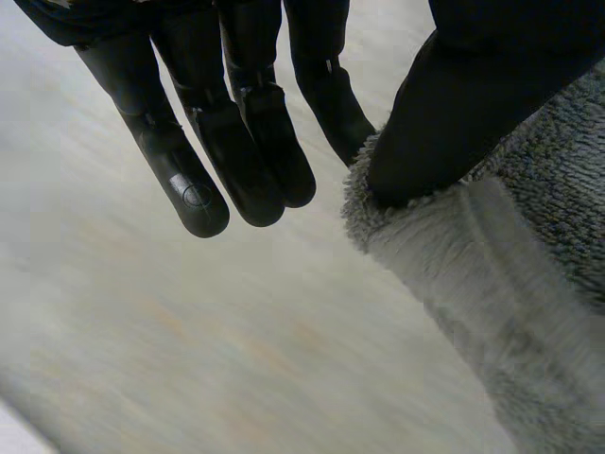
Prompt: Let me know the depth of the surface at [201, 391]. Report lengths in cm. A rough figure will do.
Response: It's roughly 51 centimeters from the lens.

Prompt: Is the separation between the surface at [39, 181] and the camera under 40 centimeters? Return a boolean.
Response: false

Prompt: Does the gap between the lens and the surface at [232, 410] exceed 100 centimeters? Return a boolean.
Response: false

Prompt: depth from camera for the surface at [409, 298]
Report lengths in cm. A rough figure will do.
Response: I'd say 51 centimeters.

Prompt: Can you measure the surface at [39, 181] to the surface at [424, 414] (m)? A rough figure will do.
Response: Roughly 0.68 meters in a straight line.

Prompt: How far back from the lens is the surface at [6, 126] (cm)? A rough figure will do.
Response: Approximately 62 centimeters.

